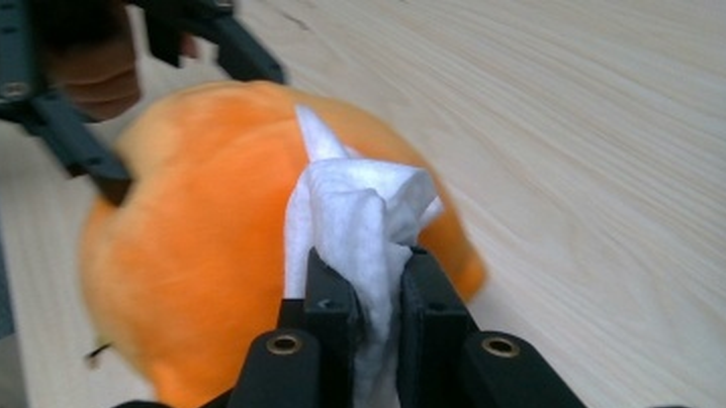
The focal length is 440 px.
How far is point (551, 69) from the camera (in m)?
0.282
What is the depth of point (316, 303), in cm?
7.4
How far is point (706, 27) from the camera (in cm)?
28.2
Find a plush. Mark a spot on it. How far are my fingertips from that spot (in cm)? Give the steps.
Where the fingertips would meet: pixel (358, 268), depth ≈ 11.2 cm
Plush: pixel (183, 249), depth ≈ 12.5 cm
Forward = object depth − fingertip depth = 12.5 − 11.2 = 1.3 cm
Right of the fingertips ≈ -4.9 cm
Down from the fingertips ≈ -0.5 cm
Straight-line distance = √(forward² + right² + down²) = √(1.3² + (-4.9)² + (-0.5)²) = 5.1 cm
